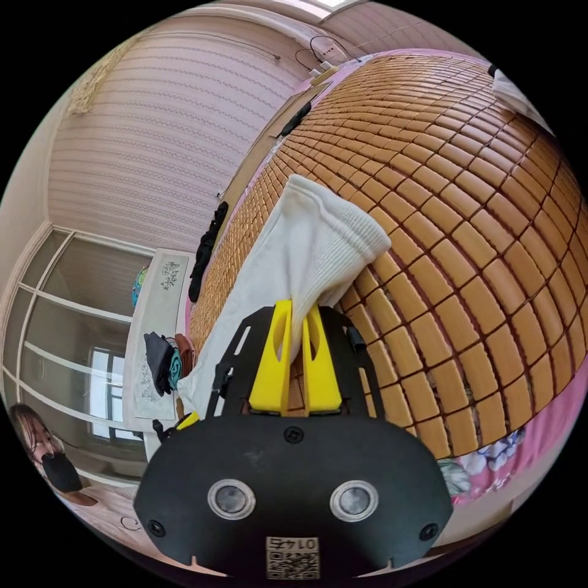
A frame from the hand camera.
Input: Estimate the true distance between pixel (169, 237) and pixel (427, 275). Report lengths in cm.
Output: 228.0
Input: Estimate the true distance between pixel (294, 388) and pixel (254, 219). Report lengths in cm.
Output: 44.1
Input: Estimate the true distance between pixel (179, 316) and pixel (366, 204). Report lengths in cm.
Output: 169.8
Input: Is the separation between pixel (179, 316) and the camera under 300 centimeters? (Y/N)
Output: Y.
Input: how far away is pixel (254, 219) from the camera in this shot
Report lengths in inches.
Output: 17.9
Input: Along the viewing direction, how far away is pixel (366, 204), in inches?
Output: 6.5
